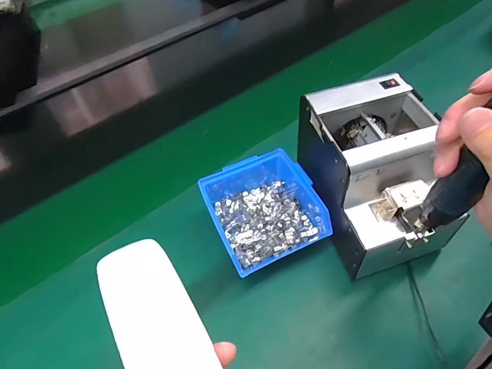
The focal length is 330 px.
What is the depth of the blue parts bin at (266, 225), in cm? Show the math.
Endpoints: (216, 230), (312, 183)
Physical size ≈ 13.8 cm
Size in the image = √((312 - 216)² + (230 - 183)²) = 107 px
Depth = focal length × physical size / size in the image = 330 × 13.8 / 107 = 42.6 cm
